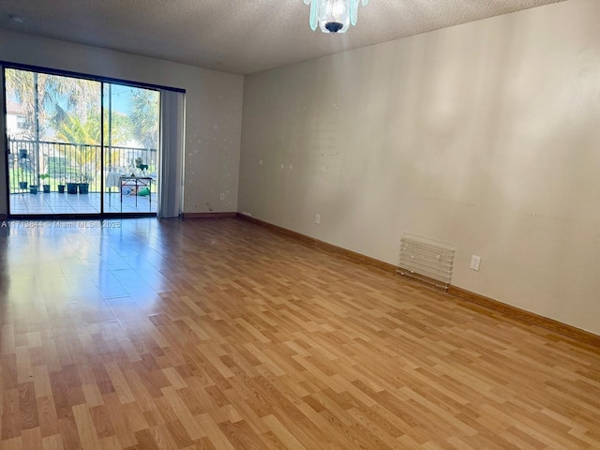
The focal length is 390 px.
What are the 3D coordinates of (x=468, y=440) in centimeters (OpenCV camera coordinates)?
(71, 91, 166)

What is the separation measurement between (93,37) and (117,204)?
2.92 meters

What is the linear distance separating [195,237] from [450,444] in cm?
411

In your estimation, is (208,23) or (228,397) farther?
(208,23)

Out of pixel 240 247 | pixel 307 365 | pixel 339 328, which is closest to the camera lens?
pixel 307 365

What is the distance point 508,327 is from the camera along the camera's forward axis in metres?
2.96

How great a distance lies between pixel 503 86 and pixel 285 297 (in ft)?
8.11

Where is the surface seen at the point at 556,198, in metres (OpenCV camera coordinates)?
(1.90, -0.20, 2.91)

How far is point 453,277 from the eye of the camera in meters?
3.61

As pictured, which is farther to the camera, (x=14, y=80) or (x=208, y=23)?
(x=14, y=80)

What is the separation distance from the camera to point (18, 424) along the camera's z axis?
5.07 feet

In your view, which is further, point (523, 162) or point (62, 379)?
point (523, 162)

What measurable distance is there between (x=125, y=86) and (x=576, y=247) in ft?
19.5

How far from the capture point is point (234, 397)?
183cm

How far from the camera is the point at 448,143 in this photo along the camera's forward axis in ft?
11.8

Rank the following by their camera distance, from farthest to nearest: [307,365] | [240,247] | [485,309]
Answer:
[240,247] → [485,309] → [307,365]

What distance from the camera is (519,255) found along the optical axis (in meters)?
3.13

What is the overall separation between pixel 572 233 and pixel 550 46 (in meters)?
1.40

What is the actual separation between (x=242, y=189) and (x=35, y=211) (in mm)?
3118

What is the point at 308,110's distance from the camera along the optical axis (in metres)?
5.28

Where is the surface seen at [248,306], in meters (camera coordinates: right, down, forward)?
(-0.39, 0.61, 2.96)

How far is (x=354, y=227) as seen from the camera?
15.2 feet

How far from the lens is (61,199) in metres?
6.84
